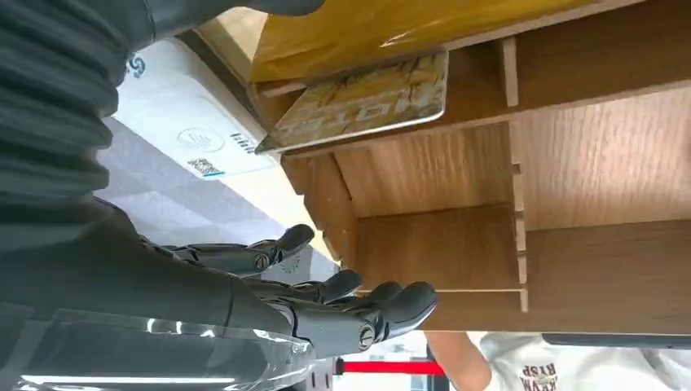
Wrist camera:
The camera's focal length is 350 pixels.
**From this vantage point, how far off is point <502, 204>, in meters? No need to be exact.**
About 0.20m.

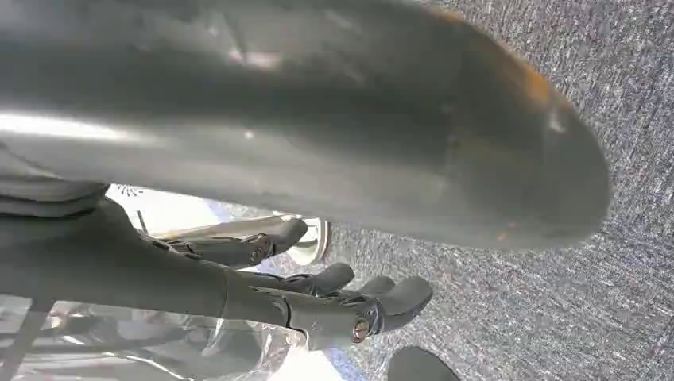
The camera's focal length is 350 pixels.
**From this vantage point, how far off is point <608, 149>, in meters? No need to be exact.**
About 0.53m.

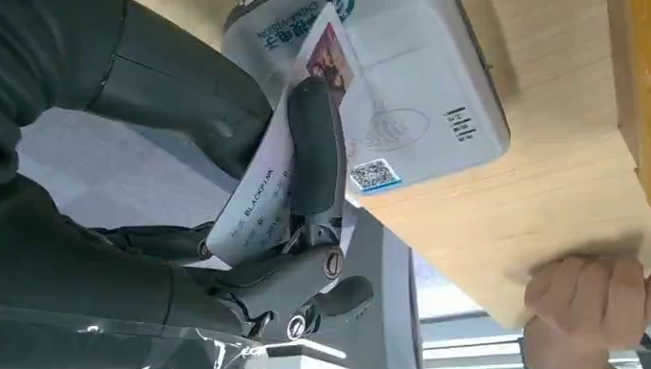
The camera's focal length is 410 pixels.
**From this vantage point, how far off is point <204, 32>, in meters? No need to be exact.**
About 0.17m.

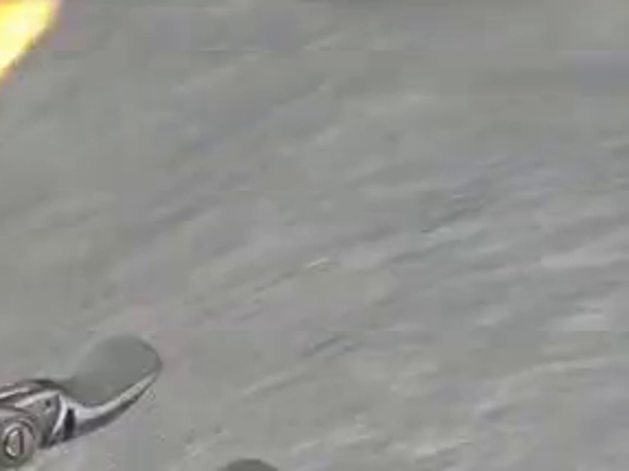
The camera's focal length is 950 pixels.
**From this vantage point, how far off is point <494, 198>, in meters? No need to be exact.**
About 0.76m.

